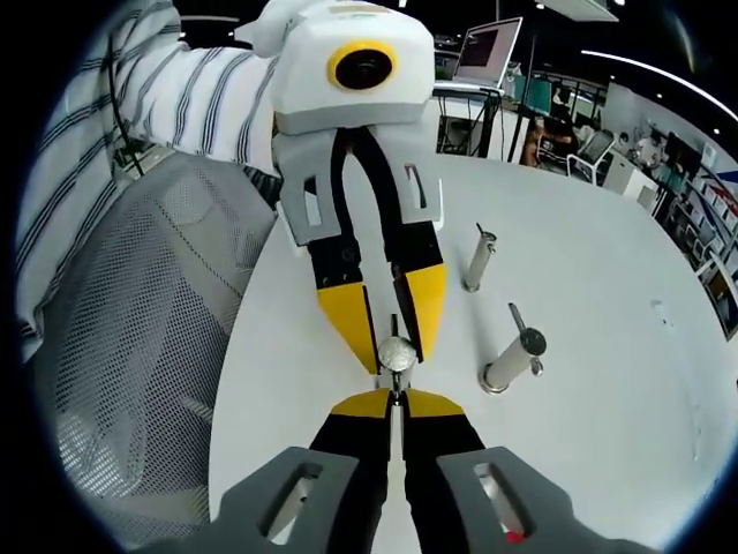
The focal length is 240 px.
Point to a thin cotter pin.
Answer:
[394, 389]

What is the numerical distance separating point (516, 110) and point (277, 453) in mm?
2128

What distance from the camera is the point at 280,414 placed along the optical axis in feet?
0.49

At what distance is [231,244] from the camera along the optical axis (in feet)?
0.83

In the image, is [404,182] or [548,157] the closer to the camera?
[404,182]

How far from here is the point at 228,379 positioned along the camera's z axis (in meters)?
0.16

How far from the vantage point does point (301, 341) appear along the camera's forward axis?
0.628 ft

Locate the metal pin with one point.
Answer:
(398, 354)

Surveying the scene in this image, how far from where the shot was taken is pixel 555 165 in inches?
62.45

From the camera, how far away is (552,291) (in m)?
0.23

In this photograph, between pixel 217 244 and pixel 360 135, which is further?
pixel 217 244

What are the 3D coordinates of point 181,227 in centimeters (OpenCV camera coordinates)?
(-21.8, -6.0, 19.2)

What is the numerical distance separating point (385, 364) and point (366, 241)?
0.18 m

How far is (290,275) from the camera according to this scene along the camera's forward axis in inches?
9.50

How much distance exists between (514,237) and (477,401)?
0.732ft

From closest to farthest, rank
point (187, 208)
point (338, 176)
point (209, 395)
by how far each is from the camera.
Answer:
point (338, 176) < point (209, 395) < point (187, 208)

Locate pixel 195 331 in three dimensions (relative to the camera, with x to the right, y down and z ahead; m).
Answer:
(-0.188, 0.048, 0.188)

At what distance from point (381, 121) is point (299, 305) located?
0.17 m

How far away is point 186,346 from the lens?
17.1 centimetres
